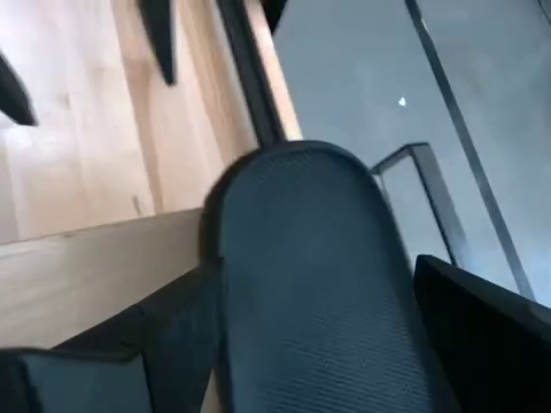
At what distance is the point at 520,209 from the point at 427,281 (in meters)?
1.965

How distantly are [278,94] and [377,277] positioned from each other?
22.8 centimetres

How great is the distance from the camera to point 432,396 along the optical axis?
0.162m

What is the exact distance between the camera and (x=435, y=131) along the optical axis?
1655 millimetres

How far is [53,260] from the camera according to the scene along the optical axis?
128mm

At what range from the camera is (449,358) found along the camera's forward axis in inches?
3.42

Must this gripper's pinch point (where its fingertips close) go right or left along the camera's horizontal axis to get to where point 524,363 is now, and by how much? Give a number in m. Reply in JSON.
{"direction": "right", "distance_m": 0.028}

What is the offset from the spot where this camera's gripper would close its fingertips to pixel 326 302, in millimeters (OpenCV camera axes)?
(7, 22, 49)

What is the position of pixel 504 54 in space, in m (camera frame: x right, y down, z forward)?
(1.267, -0.842, 1.995)

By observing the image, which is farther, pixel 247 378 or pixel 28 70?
pixel 28 70

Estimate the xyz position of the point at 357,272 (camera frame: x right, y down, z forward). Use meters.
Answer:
(0.037, 0.030, 0.167)

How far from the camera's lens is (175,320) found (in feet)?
0.224

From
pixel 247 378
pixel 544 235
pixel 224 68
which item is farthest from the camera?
pixel 544 235

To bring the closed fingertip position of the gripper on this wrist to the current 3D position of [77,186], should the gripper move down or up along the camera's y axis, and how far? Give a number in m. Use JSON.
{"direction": "up", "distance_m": 0.033}

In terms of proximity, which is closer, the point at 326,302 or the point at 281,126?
the point at 326,302

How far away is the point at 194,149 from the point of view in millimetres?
311

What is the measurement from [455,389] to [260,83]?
305 millimetres

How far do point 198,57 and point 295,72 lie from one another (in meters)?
1.222

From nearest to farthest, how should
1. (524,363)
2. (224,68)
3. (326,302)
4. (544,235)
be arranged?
(524,363) → (326,302) → (224,68) → (544,235)

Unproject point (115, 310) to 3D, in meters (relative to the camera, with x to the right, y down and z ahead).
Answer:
(-0.055, 0.036, 0.130)

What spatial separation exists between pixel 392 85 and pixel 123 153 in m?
1.573

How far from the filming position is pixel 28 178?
26.4 centimetres

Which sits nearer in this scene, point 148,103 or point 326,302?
point 326,302

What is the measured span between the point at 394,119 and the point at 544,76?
121.4 cm

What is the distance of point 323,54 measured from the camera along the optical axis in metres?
1.552

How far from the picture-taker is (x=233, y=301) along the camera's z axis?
0.142 meters

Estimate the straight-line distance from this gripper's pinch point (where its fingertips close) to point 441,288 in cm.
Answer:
3.2
